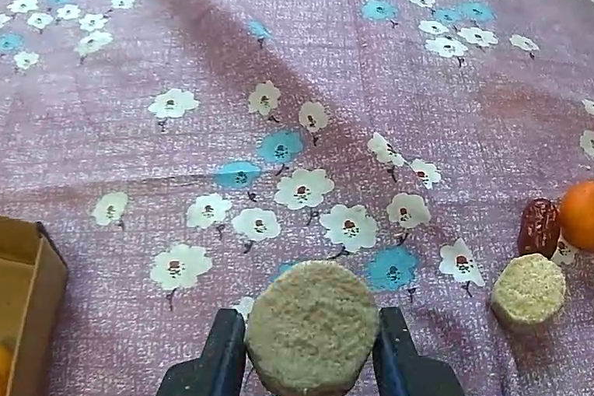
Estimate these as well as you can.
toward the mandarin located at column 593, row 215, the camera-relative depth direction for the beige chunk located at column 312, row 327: farther
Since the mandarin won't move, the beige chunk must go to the right in the image to meet it.
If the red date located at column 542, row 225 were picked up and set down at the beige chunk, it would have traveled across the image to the left.
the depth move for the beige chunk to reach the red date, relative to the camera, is farther
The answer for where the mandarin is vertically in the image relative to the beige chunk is up.
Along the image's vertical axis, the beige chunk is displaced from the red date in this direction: down.
